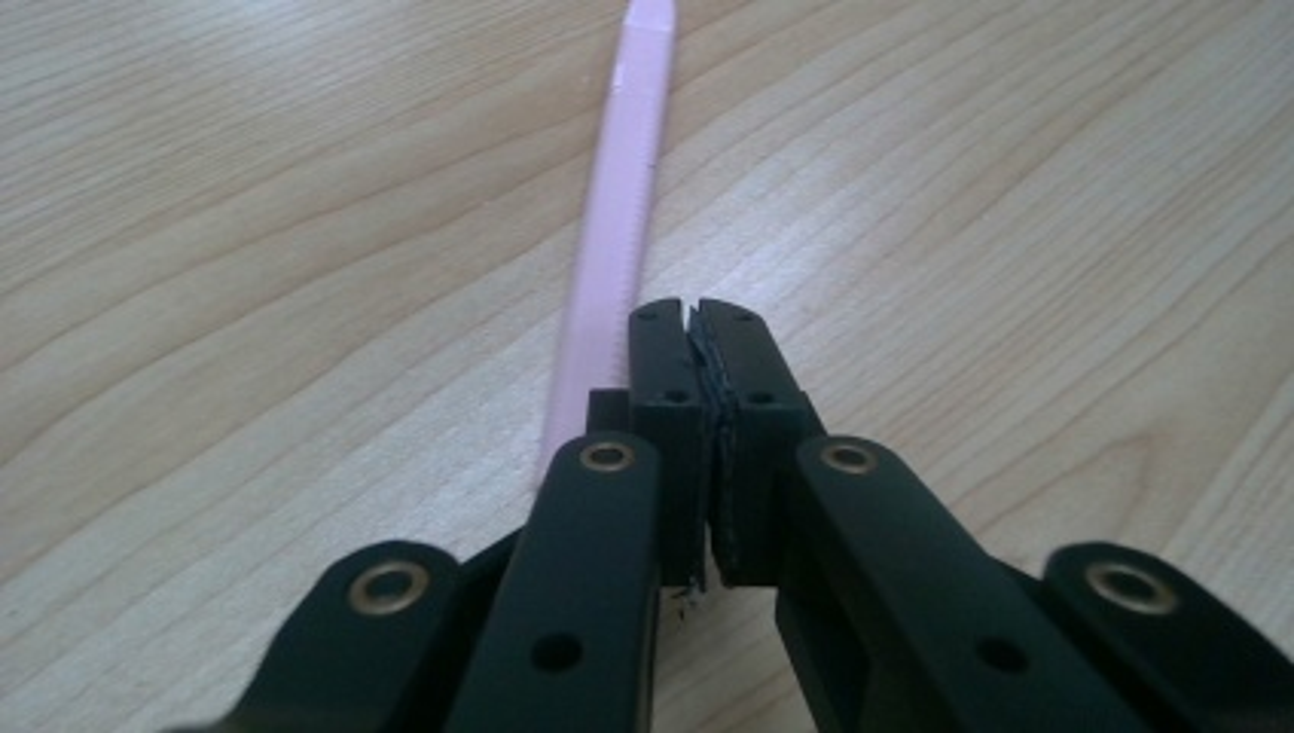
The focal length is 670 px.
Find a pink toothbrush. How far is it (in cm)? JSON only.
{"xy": [618, 206], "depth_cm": 13.3}
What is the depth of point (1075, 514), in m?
0.121
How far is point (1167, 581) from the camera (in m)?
0.057
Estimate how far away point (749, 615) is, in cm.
10.9
